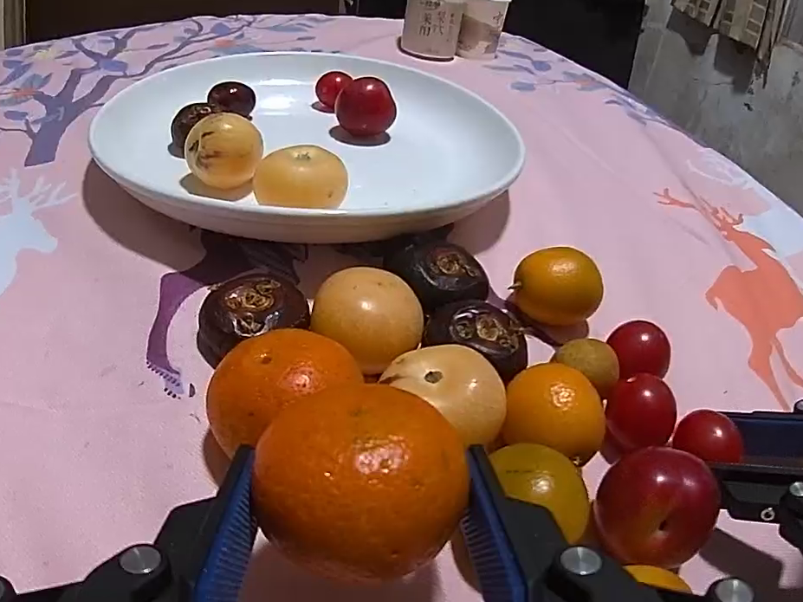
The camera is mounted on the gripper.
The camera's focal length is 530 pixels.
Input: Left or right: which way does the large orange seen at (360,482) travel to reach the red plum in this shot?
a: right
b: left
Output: a
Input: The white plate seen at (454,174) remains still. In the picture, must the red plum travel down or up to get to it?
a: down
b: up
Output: b
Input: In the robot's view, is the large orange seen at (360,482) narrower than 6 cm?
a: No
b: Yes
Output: b
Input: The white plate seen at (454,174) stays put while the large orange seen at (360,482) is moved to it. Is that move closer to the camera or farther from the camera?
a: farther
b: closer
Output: a
